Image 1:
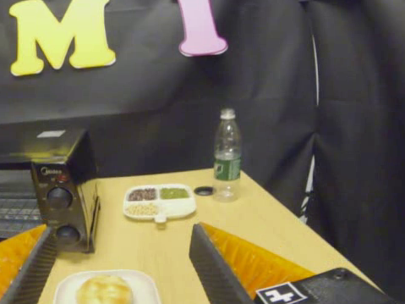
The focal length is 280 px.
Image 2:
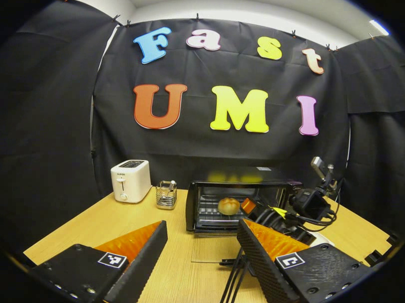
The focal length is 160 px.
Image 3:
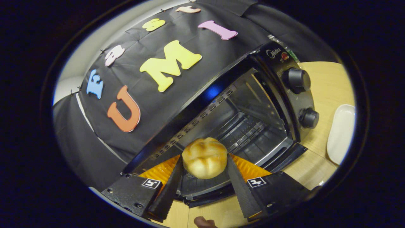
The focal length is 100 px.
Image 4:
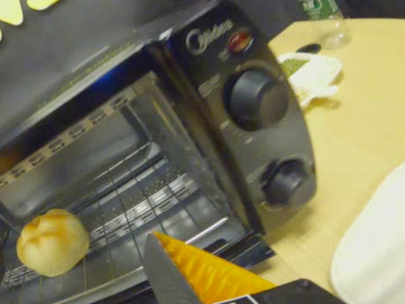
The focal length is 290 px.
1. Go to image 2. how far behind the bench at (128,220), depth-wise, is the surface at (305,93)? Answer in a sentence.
Behind the bench at (128,220), at a greater camera distance, sits the surface at (305,93), by 40.0 centimeters.
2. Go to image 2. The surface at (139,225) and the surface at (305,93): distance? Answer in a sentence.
The surface at (305,93) lies at a distance from the surface at (139,225) of about 120.0 centimeters.
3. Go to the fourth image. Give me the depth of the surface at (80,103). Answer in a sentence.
The surface at (80,103) sits 13.1 centimeters from the camera.
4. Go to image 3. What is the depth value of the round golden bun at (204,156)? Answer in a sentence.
From where the picture was taken, the round golden bun at (204,156) is about 12.0 centimeters away.
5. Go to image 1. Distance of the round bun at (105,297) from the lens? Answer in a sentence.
Measured from the camera, the round bun at (105,297) is 27.3 centimeters away.
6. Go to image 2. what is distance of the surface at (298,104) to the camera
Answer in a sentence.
The surface at (298,104) appears at a camera distance of 84.0 centimeters.
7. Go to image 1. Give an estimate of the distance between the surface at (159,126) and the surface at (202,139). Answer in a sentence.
The straight-line distance between the surface at (159,126) and the surface at (202,139) is 15.7 centimeters.
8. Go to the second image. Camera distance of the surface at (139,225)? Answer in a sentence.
Looking through the camera, the surface at (139,225) is about 42.0 centimeters away.
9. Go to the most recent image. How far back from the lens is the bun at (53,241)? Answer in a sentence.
The scene depth at the bun at (53,241) is 23.5 centimeters.
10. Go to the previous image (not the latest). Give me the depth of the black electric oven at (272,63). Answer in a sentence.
The scene depth at the black electric oven at (272,63) is 7.7 centimeters.
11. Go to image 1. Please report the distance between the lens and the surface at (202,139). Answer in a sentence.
The distance from the camera to the surface at (202,139) is 93.0 centimeters.
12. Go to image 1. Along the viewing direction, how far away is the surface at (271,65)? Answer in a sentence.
The depth of the surface at (271,65) is 94.0 centimeters.
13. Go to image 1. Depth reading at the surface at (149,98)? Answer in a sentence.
The surface at (149,98) is at a depth of 84.4 centimeters.
